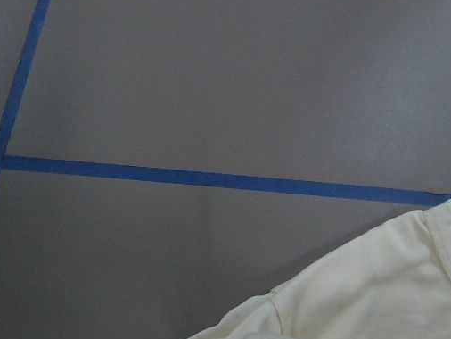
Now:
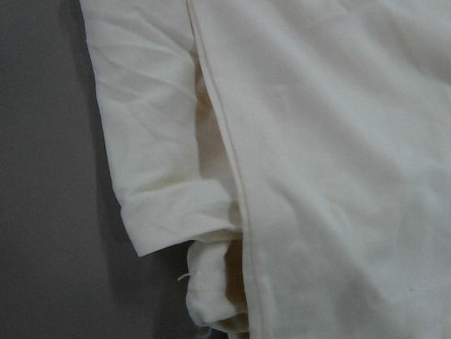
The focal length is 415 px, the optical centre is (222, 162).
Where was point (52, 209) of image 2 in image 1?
out of view
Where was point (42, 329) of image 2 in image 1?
out of view
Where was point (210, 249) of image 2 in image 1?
out of view
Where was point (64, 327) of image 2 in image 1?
out of view
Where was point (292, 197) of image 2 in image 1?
out of view
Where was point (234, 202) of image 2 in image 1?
out of view
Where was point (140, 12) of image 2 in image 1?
out of view
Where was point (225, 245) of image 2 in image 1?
out of view
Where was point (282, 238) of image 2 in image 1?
out of view
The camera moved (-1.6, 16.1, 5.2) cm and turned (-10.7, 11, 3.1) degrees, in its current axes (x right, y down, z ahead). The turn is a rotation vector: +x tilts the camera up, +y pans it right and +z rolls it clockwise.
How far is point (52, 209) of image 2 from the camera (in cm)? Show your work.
Same point in image 1: out of view, so can't triangulate
Estimated depth: about 17.3 cm
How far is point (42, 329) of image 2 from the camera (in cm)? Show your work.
Same point in image 1: out of view, so can't triangulate
Estimated depth: about 16.3 cm
